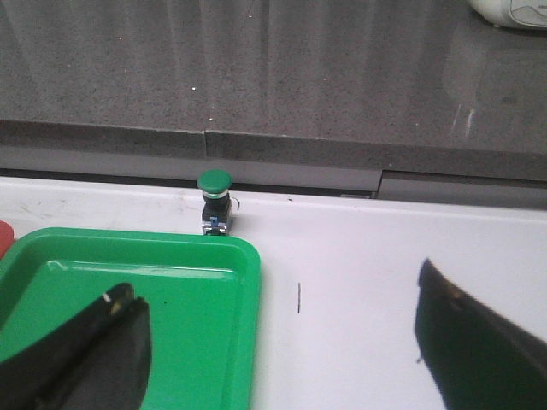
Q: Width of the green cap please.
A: About 0.037 m.
